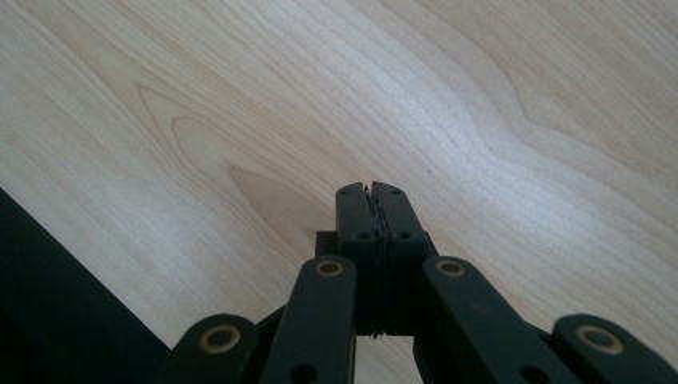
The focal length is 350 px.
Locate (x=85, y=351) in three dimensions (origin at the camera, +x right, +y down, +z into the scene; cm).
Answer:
(-14.9, 9.4, 20.3)

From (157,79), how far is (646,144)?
26.1 cm

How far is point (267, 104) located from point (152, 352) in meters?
0.157

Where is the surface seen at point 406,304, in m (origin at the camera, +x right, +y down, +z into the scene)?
(0.016, 0.027, 0.082)

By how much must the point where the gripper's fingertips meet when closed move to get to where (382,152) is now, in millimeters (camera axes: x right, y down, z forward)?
(15, -27, 72)

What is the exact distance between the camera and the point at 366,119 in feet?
0.607

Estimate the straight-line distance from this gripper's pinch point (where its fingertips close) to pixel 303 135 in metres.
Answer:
0.089

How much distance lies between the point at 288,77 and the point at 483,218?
128 mm

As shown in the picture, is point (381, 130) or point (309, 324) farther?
point (381, 130)

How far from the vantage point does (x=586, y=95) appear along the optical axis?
0.577 ft

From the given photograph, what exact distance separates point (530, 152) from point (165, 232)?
0.662ft

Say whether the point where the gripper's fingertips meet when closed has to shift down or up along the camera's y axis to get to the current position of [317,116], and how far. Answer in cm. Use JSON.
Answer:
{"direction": "up", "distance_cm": 4.7}

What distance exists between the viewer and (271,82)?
0.621 ft

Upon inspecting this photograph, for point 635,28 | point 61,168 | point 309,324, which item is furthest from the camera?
point 61,168

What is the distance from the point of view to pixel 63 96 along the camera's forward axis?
20.0 cm

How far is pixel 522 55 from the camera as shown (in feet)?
0.584

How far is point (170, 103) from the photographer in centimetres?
19.4

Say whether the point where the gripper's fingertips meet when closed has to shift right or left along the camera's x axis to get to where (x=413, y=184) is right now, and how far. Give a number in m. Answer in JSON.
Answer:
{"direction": "right", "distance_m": 0.031}

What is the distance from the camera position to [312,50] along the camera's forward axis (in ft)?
0.614

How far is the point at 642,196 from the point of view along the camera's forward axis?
17.5cm

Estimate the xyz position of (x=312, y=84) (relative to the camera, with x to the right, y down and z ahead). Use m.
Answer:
(-0.014, -0.058, 0.187)

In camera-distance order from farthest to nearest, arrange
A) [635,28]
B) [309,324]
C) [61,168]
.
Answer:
[61,168] > [635,28] > [309,324]

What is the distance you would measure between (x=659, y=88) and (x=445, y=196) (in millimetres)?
118

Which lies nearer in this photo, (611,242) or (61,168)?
(611,242)

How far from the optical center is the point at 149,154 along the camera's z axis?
196 mm

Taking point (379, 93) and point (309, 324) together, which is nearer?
point (309, 324)

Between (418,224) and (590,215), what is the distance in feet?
0.462
